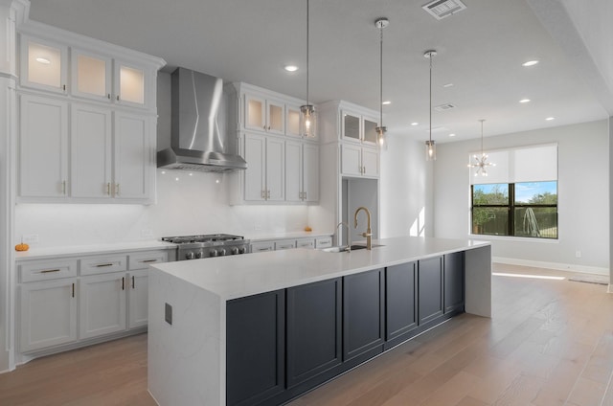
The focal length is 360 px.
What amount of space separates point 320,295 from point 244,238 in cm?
229

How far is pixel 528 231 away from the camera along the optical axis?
761 cm

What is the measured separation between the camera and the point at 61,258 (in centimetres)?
312

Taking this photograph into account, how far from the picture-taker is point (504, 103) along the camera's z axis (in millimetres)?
5504

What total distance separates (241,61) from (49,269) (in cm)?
277

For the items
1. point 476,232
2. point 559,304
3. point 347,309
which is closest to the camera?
point 347,309

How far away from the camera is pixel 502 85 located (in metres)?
4.67

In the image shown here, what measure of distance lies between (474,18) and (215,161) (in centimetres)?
295

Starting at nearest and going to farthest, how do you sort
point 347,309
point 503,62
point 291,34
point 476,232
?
point 347,309
point 291,34
point 503,62
point 476,232

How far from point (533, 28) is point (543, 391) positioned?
9.78ft

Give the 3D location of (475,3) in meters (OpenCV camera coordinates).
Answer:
(1.32, -1.56, 2.79)

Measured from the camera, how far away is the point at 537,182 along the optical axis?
744 centimetres

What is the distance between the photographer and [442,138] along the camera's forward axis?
8.26 m

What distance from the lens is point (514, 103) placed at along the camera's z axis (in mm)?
5512

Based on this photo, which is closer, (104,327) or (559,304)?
(104,327)

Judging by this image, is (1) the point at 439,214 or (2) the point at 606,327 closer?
(2) the point at 606,327

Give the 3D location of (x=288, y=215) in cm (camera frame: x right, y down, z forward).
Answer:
(-28, 21, 572)

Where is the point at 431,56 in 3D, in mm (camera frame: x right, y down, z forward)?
(1319, -1541, 3754)

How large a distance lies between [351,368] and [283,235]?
104 inches

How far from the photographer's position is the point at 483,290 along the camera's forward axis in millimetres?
4191

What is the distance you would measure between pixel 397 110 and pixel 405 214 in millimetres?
3002

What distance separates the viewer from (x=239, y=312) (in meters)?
1.99
